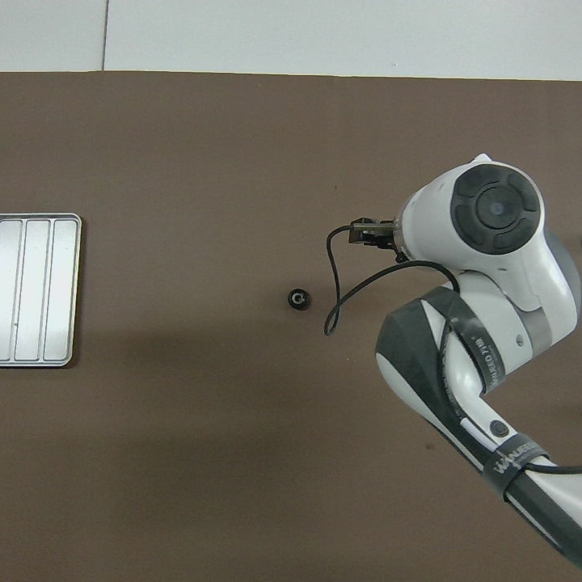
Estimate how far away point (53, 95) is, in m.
0.926
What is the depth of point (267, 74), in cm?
92.9
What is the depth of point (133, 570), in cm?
81.9
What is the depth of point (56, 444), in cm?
83.2
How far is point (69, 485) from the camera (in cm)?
82.5
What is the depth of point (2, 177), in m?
0.898
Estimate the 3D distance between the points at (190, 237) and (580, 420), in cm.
67.8
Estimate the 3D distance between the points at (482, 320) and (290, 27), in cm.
71.1
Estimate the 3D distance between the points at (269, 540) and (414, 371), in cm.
51.4
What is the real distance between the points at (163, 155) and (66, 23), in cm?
29.5
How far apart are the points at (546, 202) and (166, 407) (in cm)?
68.8
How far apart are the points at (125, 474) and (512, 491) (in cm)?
64.3
